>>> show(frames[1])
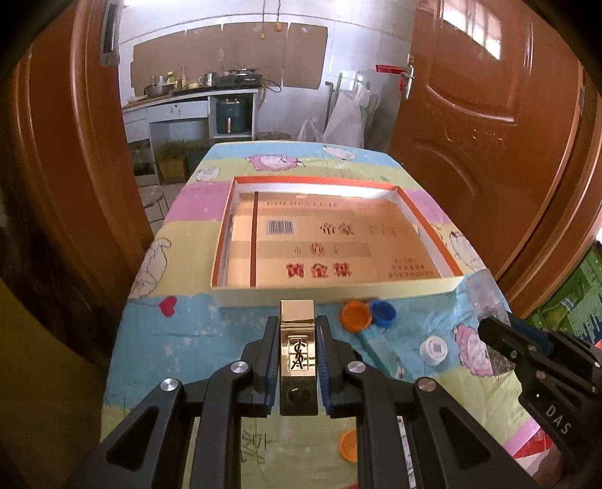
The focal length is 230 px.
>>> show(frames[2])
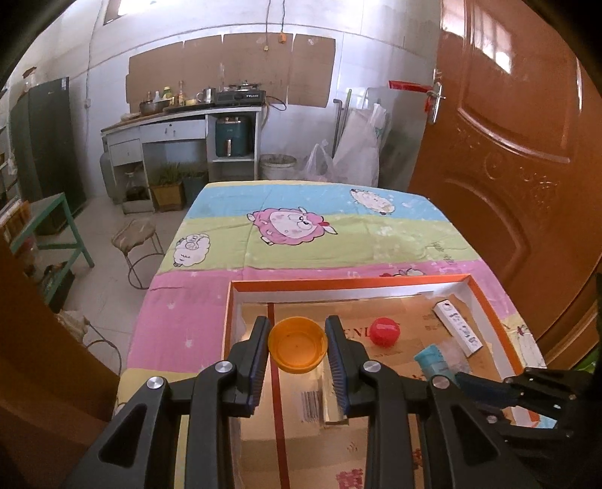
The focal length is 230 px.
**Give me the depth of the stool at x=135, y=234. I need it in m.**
0.903

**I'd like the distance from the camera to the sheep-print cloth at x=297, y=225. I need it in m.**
0.353

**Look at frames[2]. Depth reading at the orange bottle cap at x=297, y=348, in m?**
0.117

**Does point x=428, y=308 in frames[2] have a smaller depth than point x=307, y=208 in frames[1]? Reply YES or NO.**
YES.

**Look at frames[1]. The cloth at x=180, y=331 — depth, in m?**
0.198

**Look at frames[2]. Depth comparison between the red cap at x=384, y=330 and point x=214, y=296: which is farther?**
point x=214, y=296

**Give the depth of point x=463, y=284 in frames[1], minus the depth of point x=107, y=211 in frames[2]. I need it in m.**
-1.252

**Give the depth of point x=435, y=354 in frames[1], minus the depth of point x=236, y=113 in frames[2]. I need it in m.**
-1.055

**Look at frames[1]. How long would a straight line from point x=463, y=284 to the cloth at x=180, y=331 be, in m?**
0.371

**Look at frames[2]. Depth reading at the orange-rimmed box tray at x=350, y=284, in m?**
0.230

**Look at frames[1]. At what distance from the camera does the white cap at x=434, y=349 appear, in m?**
0.196

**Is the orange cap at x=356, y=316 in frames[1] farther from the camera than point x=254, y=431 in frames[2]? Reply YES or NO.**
YES.

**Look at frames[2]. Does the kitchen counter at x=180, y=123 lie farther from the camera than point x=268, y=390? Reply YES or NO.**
YES.

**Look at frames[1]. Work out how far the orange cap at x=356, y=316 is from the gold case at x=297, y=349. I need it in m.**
0.134

